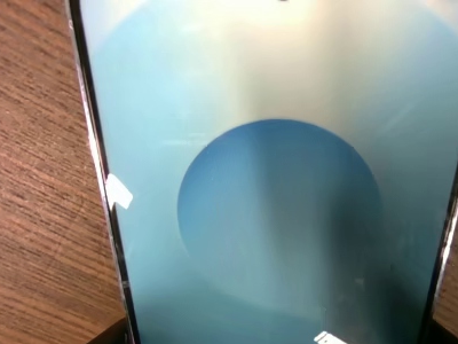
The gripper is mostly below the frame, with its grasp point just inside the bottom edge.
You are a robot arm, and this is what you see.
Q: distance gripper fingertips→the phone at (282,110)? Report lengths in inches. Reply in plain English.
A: About 2.3 inches straight-line.
